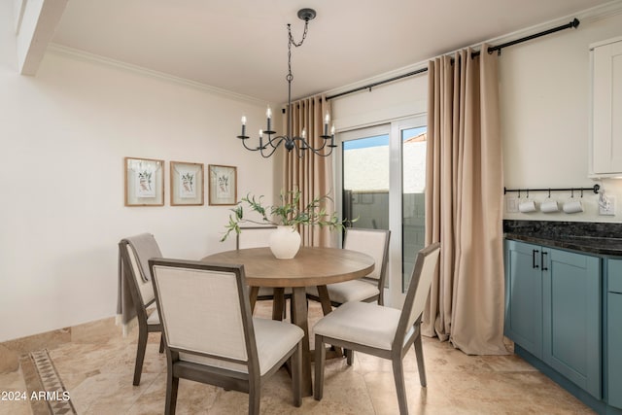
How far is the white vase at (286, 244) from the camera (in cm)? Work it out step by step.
Opposite edges: (285, 225), (285, 259)
Real span ~ 23.9 cm
Apparent span = 259 - 225 = 34 px
Focal length ~ 330 px
Distance = focal length * real span / apparent span = 330 * 23.9 / 34 = 232.0 cm
